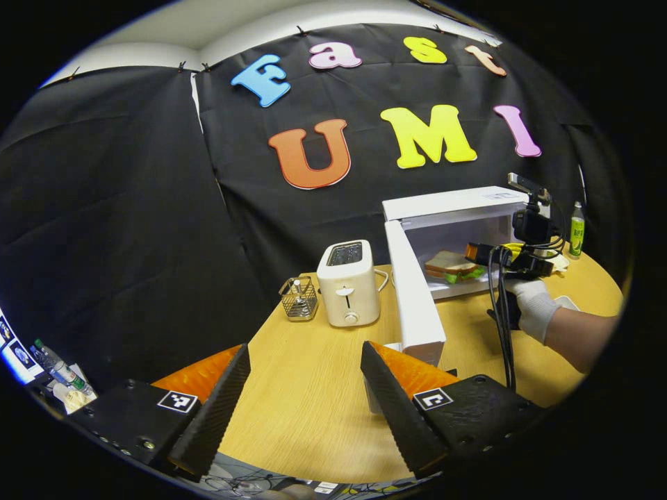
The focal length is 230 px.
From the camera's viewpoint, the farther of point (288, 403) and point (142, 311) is point (142, 311).
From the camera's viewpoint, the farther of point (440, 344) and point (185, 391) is point (440, 344).
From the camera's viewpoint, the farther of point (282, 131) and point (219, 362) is point (282, 131).
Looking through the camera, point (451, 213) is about 39.4 cm away.
